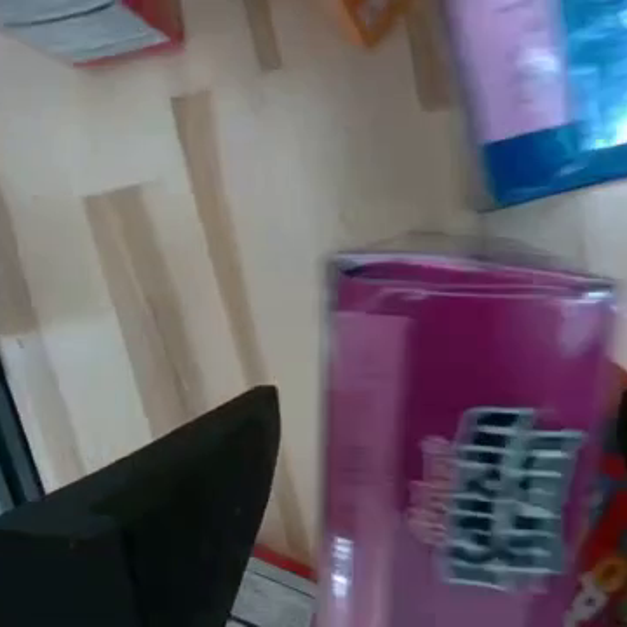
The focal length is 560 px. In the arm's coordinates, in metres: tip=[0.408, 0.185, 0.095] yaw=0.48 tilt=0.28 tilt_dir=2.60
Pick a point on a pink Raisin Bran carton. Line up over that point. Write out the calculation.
Pink Raisin Bran carton: at (469, 342)
Spot straight below the gripper: (449, 411)
Error right in the image ≈ 0.004 m
Error up in the image ≈ 0.018 m
Image right, in the arm's axes = (cos(yaw), sin(yaw)) = (cos(0.48), sin(0.48)) = (0.887, 0.462)
Image up, in the arm's axes = (-sin(yaw), cos(yaw)) = (-0.462, 0.887)
Move = error right × image right + error up × image up = 0.004 × (0.887, 0.462) + 0.018 × (-0.462, 0.887) = (-0.005, 0.018) m
Target = tip + move = (0.408, 0.185) + (-0.005, 0.018) = (0.403, 0.203) m
Distance to move = √((-0.005)² + 0.018²) = 0.019 m
Already lined up (within 0.02 m)? 0.019 < 0.02, so yes
